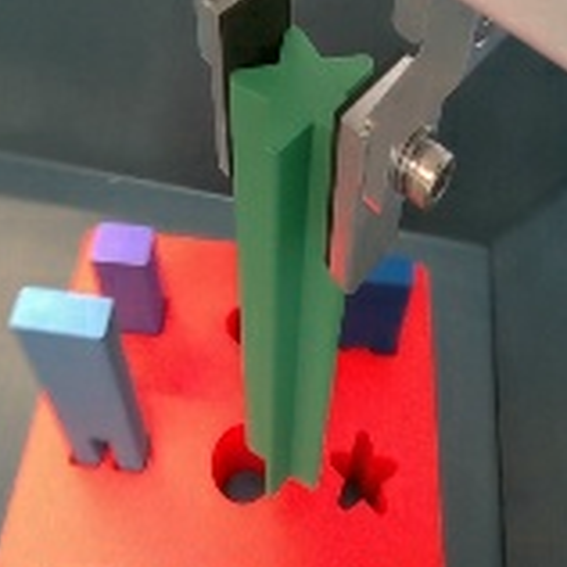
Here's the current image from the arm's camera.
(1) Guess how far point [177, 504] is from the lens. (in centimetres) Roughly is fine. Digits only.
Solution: 30
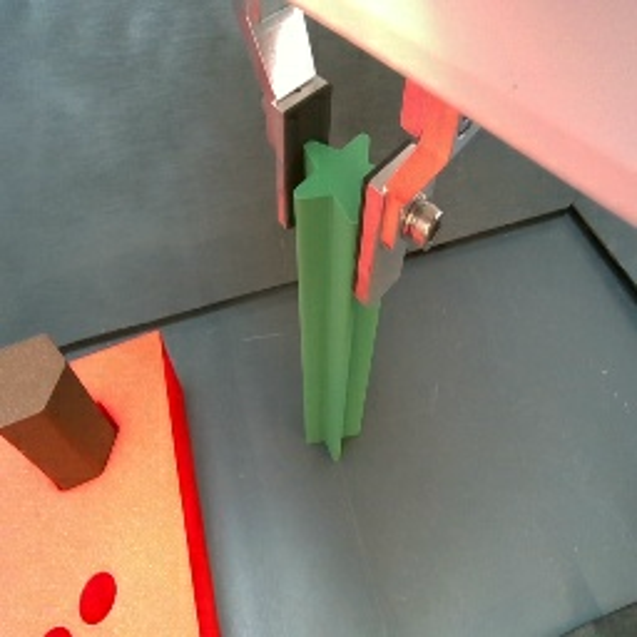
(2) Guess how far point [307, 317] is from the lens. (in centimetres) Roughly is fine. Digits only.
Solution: 17
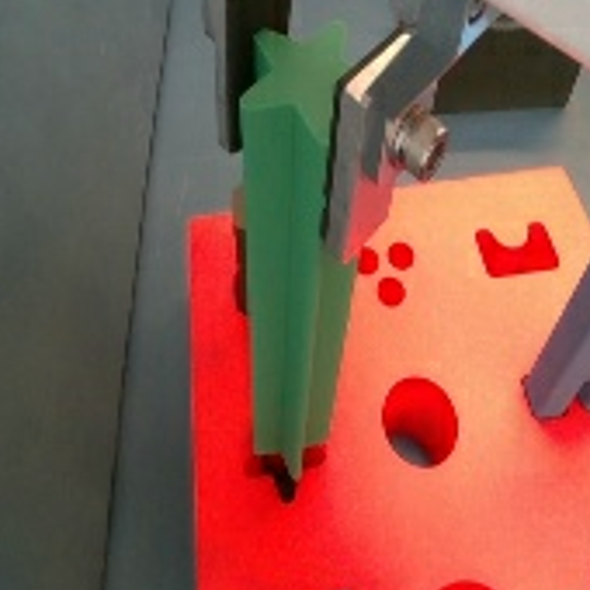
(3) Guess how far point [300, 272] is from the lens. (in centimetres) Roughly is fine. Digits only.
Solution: 16
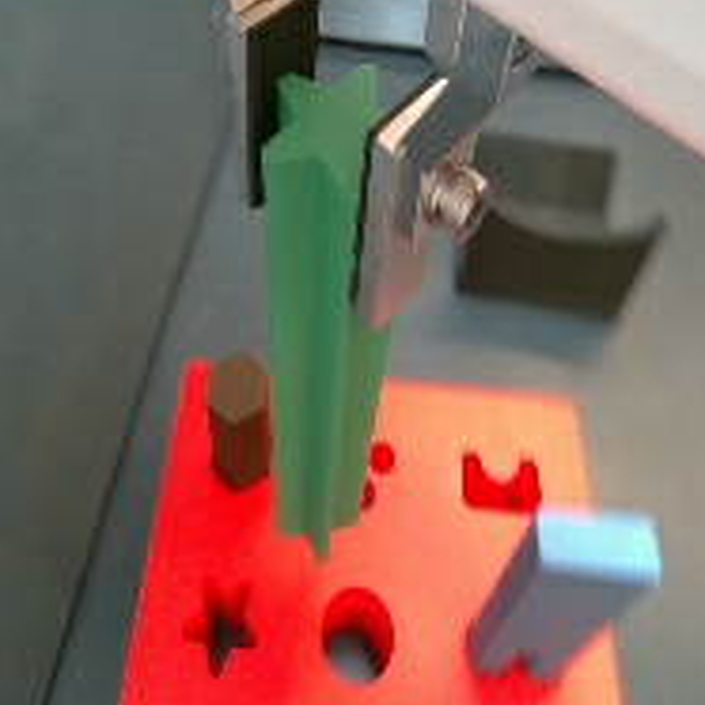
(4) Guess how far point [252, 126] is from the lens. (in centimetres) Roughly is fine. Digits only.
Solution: 13
